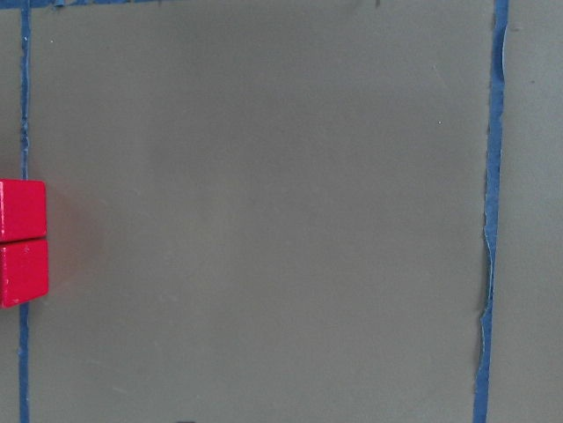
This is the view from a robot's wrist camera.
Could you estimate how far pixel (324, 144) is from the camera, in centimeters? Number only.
32.7

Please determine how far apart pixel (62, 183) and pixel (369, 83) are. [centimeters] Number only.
27.7

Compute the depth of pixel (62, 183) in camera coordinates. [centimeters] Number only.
36.1

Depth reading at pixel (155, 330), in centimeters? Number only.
35.4

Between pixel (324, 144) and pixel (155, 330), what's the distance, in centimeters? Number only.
21.6

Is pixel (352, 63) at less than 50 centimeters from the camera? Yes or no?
Yes

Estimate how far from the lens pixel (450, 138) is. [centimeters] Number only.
31.3

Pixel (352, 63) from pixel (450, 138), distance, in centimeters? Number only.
9.6

